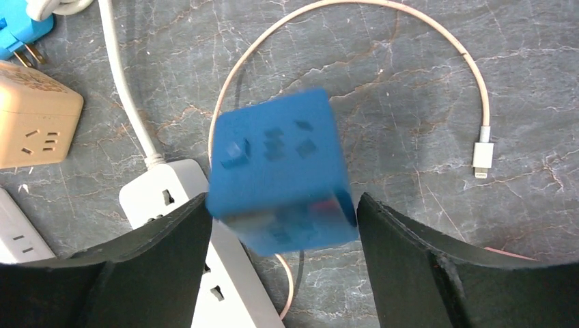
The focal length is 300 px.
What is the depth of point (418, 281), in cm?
8.1
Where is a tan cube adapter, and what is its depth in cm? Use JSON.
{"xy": [41, 105], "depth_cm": 19.5}
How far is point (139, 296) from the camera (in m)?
0.077
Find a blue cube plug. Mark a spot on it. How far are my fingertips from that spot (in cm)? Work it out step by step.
Where the fingertips would meet: pixel (284, 198), depth ≈ 15.0 cm
Blue cube plug: pixel (280, 198), depth ≈ 12.1 cm
Forward = object depth - fingertip depth = 12.1 - 15.0 = -2.9 cm
Right of the fingertips ≈ -0.2 cm
Down from the fingertips ≈ -0.3 cm
Distance = √(forward² + right² + down²) = √((-2.9)² + (-0.2)² + (-0.3)²) = 2.9 cm
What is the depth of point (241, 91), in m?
0.200
